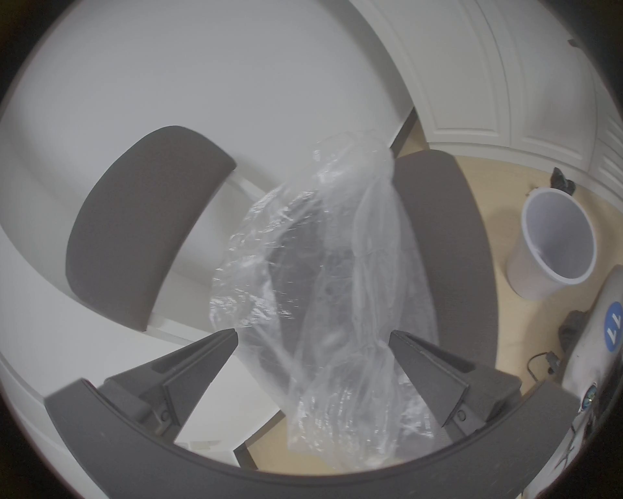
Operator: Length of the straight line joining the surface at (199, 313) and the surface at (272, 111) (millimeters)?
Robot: 610 millimeters
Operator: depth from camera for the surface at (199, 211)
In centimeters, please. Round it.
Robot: 28 centimeters
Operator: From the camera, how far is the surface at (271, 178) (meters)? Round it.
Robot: 0.51 meters
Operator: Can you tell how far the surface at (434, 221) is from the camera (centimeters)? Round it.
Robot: 16 centimeters
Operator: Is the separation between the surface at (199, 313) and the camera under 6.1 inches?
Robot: no
